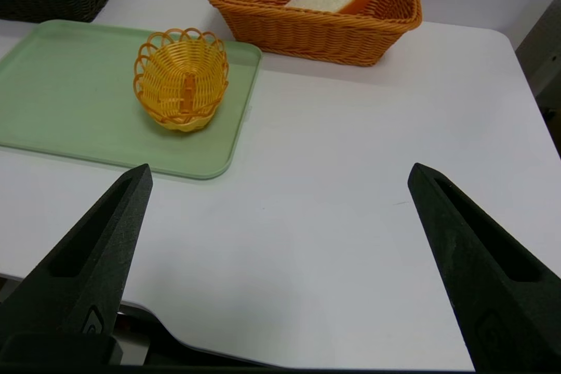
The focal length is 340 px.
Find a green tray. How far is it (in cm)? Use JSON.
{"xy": [52, 104], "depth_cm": 45.8}
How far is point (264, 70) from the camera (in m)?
0.509
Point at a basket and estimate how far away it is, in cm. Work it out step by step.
Location: (347, 39)
Endpoints: (232, 33), (403, 33)
Span in the image = 403 − 232 = 171 px
Real span ≈ 24.1 cm
Distance = focal length × real span ÷ span in the image = 340 × 24.1 ÷ 171 = 47.9 cm
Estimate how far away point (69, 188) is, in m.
0.384
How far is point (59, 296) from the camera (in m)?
0.068
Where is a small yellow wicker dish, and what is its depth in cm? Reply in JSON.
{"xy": [181, 65], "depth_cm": 48.6}
